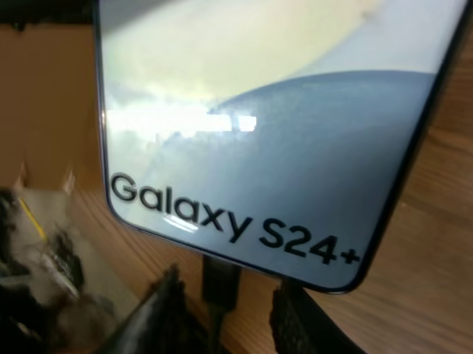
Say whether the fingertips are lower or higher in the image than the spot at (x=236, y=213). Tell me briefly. The fingertips are lower in the image.
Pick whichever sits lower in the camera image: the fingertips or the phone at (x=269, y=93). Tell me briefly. In the camera image, the fingertips appear lower than the phone at (x=269, y=93).
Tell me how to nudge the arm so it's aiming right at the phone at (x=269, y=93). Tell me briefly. About 7mm to the right and 59mm up.
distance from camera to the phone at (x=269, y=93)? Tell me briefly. Depth: 68mm.
